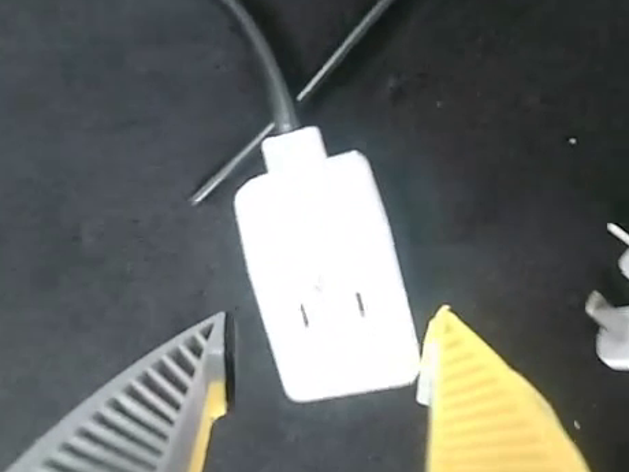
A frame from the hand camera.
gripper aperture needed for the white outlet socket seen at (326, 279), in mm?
28 mm
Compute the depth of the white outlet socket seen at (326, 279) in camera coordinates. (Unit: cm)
11.8 cm
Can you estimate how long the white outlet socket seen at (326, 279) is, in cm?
5.3 cm
